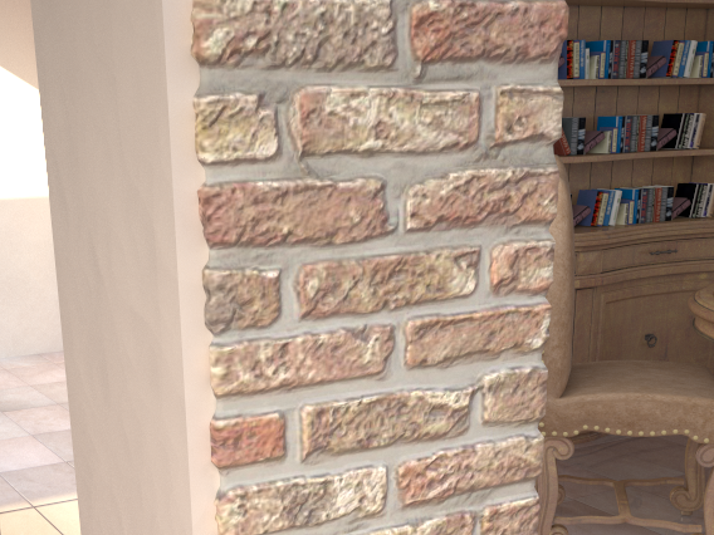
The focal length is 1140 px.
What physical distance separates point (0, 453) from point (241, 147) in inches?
161

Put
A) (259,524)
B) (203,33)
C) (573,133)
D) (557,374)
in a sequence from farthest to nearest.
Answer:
1. (573,133)
2. (557,374)
3. (259,524)
4. (203,33)

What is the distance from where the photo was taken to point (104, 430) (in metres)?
1.34

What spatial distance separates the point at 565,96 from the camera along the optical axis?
5.04m

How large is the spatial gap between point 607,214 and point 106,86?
4038 millimetres

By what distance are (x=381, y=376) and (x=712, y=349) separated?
4.41m

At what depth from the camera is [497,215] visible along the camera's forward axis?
4.20 ft

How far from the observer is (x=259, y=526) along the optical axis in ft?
3.80

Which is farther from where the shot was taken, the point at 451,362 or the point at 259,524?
the point at 451,362

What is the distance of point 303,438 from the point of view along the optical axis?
1.18 metres

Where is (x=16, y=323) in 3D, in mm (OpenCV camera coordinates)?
(-2047, 326, 6886)

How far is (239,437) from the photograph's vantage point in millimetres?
1137

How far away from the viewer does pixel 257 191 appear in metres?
1.12

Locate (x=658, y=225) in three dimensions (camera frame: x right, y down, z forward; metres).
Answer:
(1.28, -0.16, 5.10)

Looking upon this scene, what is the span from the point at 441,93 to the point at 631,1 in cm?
391

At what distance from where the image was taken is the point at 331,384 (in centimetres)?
120

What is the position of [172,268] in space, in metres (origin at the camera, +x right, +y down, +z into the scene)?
(-0.18, 0.00, 1.11)

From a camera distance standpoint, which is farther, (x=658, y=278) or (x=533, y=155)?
(x=658, y=278)

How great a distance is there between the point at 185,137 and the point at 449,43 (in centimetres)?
30

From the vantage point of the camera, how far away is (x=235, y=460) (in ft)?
3.73

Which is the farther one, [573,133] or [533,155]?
[573,133]

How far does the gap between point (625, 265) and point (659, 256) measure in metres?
0.22

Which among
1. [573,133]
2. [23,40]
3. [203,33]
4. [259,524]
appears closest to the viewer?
[203,33]
